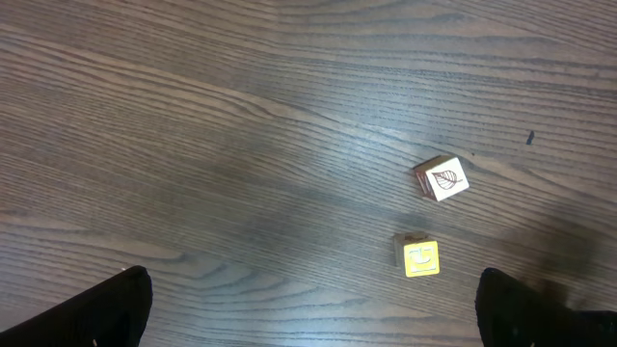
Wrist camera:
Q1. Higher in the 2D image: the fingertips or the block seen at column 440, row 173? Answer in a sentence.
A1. In the 2D image, the block seen at column 440, row 173 appears higher than the fingertips.

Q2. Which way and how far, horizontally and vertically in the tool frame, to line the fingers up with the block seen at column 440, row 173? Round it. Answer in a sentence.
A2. It's 11 cm to the right and 4 cm down.

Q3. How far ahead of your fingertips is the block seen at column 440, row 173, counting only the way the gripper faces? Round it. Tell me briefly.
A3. 17 cm.

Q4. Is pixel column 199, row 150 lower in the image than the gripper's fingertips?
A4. No.

